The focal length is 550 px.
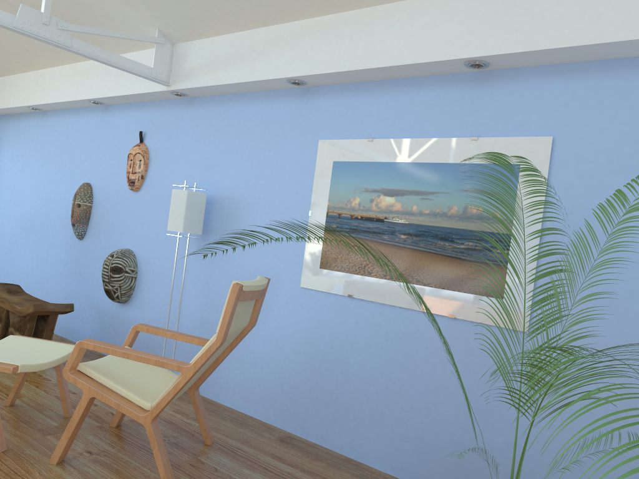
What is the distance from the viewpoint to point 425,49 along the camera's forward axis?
2861 mm

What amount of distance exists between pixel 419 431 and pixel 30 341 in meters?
2.28

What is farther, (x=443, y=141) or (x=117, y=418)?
(x=117, y=418)

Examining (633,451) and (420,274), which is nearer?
(633,451)

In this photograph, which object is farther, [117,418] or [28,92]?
[28,92]

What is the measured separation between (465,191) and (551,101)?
587 mm

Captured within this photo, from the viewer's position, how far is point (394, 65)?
2970 mm

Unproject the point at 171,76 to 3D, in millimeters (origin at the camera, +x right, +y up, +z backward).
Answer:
(-1119, 1232, -4177)

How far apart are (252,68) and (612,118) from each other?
85.9 inches

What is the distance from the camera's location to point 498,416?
8.80 ft

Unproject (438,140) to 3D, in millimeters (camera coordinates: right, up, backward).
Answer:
(642, 534, -2988)

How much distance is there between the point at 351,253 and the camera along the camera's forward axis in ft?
10.8

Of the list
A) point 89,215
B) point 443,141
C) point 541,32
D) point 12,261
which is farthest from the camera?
point 12,261

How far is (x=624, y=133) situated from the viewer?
244cm

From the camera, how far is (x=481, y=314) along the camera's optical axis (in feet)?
9.07

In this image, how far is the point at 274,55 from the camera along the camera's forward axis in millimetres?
3526

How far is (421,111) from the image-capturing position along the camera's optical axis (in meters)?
3.07

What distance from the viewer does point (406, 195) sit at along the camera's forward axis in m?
3.08

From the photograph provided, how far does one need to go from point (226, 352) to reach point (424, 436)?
3.82 ft

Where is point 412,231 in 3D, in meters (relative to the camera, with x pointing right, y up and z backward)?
(0.51, 0.05, -3.04)

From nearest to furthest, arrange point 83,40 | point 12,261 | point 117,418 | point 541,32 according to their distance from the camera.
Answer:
point 541,32 < point 117,418 < point 83,40 < point 12,261

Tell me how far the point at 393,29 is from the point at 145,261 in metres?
2.73

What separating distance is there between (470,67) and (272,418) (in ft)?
7.92
